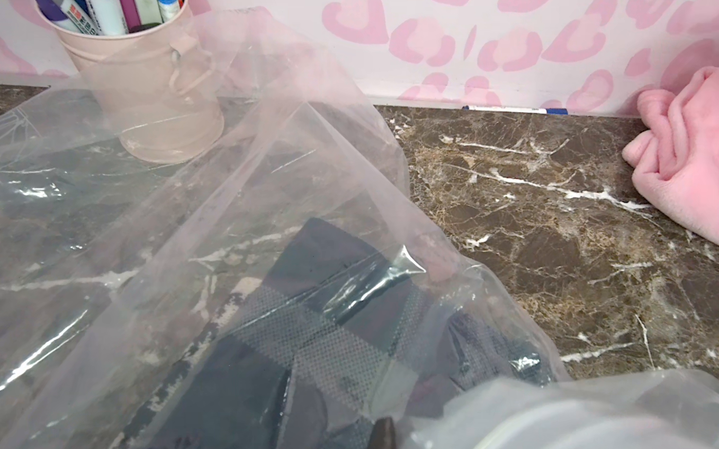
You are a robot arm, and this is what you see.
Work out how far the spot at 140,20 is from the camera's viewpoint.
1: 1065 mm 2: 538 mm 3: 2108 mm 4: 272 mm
4
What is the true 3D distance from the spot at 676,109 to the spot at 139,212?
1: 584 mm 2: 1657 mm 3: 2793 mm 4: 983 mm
1
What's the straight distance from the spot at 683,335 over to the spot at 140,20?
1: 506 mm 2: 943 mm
1
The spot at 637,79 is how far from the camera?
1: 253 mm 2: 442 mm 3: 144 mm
2
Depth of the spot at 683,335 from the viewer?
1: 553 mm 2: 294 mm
2
